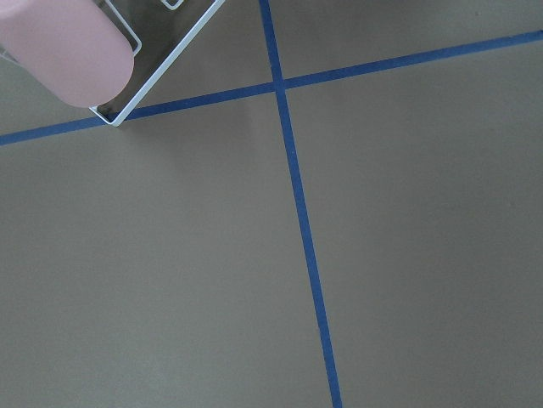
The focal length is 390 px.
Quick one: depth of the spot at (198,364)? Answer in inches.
Approx. 16 in.

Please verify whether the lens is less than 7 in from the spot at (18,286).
Nope.

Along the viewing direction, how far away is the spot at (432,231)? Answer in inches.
Approx. 16 in.

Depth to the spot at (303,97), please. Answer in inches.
Approx. 16 in.

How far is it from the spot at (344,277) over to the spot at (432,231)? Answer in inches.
Approx. 4 in.

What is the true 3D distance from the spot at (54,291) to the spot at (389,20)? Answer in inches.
Approx. 17 in.

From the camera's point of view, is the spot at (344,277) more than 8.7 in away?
Yep.

